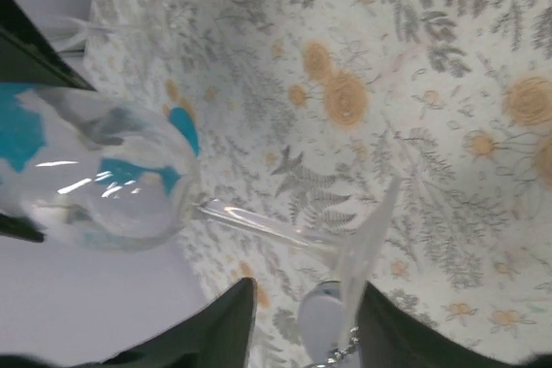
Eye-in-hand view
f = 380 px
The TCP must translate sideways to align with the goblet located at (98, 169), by 85 millimeters to the left.
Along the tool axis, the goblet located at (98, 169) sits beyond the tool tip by 40 millimeters.
